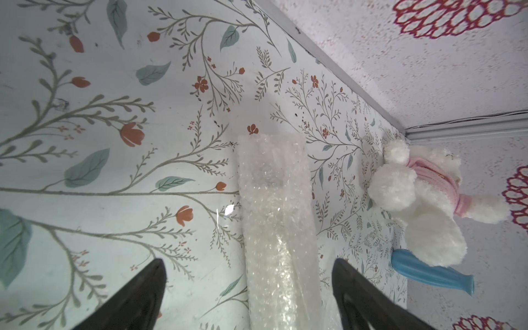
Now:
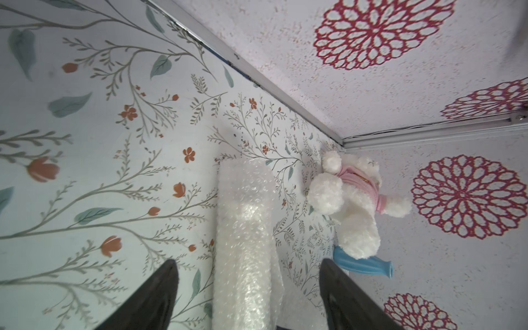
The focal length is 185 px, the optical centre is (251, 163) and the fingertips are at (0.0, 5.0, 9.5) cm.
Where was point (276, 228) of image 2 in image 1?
[334, 220]
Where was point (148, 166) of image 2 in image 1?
[217, 140]
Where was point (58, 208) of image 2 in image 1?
[143, 172]
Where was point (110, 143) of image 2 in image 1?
[185, 114]
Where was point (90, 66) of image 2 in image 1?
[169, 36]
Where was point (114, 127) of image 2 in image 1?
[188, 98]
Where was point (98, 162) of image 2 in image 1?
[174, 132]
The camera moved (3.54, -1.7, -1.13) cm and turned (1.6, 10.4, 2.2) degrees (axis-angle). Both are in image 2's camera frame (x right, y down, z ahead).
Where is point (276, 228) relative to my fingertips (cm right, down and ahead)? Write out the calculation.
Match in image 1: (334, 220)
Lens distortion: small
Corrected for the turn = (334, 220) rotated by (-1.6, -10.4, -2.2) degrees = (299, 220)
Parallax in x = 299 - 276 = 23 px
Pixels from centre = 299 - 251 = 48 px
Depth = (focal length * move right - pixels from centre * move ahead) / parallax = (185 * 3.54 - 48 * (-1.13)) / 23 = (654.9 - (-54.24)) / 23 = 709.14 / 23 = 30.8 cm
Right of the camera ≈ 4.3 cm
Down from the camera ≈ 10.2 cm
From the fingertips = (right, down, depth) - fingertips = (4.3, 10.2, 30.8) - (0.0, 5.0, 9.5) = (4.3, 5.2, 21.3) cm
Between the fingers? no
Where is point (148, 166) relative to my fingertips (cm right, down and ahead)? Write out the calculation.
Match in image 1: (217, 140)
Lens distortion: small
Corrected for the turn = (217, 140) rotated by (-1.6, -10.4, -2.2) degrees = (180, 146)
Parallax in x = 180 - 148 = 32 px
Pixels from centre = 180 - 251 = -71 px
Depth = (focal length * move right - pixels from centre * move ahead) / parallax = (185 * 3.54 - (-71) * (-1.13)) / 32 = (654.9 - 80.23) / 32 = 574.67 / 32 = 18.0 cm
Right of the camera = (x - centre x) * depth / focal length = (148 - 251) * 18.0 / 185 = -10.0 cm
Down from the camera = (y - centre y) * depth / focal length = (166 - 163) * 18.0 / 185 = 0.3 cm
From the fingertips = (right, down, depth) - fingertips = (-10.0, 0.3, 18.0) - (0.0, 5.0, 9.5) = (-10.0, -4.7, 8.5) cm
Between the fingers? no
